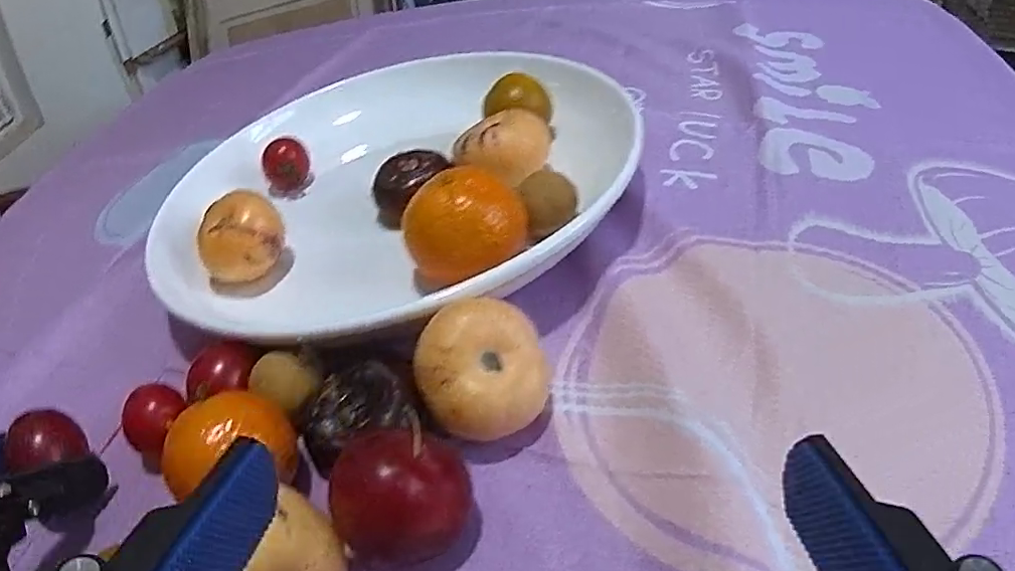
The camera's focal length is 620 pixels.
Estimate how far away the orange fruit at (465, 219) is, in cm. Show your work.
Real size ≈ 4.7 cm
Edges: (407, 249), (517, 194)
Size in pixels = √((517 − 407)² + (249 − 194)²) = 123 px
Depth = focal length × real size ÷ size in pixels = 620 × 4.7 ÷ 123 = 23.7 cm
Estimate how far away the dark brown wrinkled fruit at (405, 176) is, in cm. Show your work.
Real size ≈ 3.8 cm
Edges: (378, 209), (428, 150)
Size in pixels = √((428 − 378)² + (209 − 150)²) = 77 px
Depth = focal length × real size ÷ size in pixels = 620 × 3.8 ÷ 77 = 30.6 cm
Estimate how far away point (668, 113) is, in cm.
36.1
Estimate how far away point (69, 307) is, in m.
0.308
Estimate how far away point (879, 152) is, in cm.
29.9
